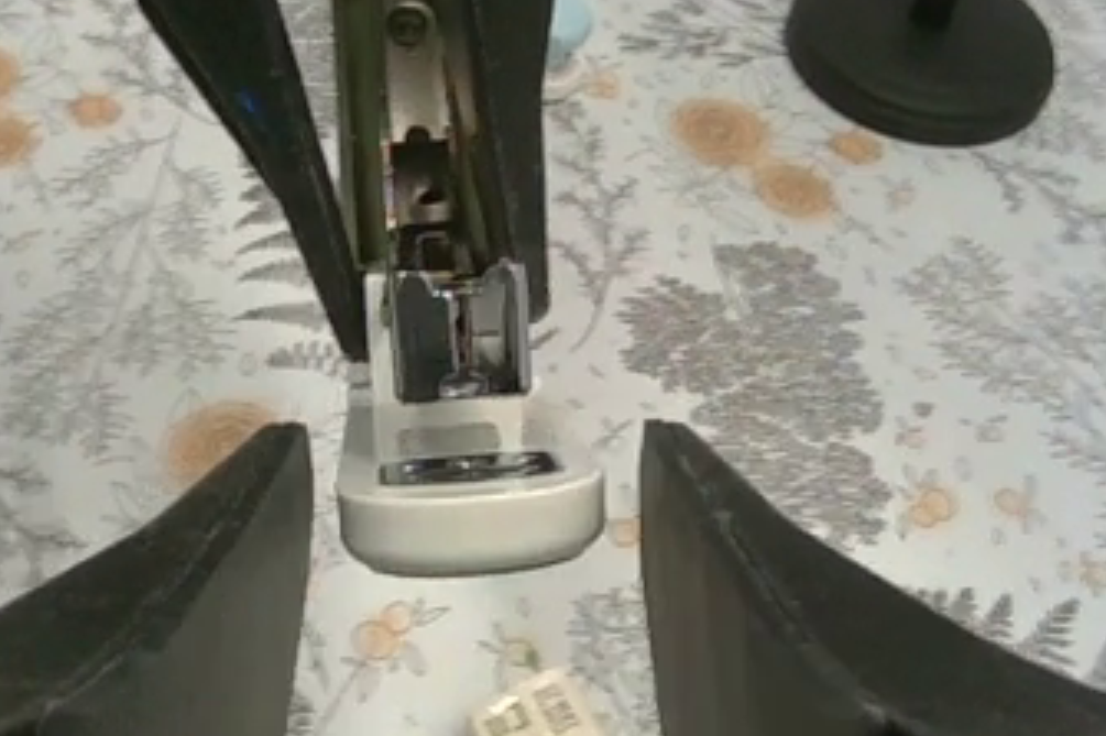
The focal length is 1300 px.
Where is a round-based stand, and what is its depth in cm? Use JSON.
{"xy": [959, 87], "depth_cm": 52.4}
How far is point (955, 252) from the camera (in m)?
0.49
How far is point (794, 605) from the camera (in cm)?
9.1
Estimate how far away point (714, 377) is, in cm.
44.2
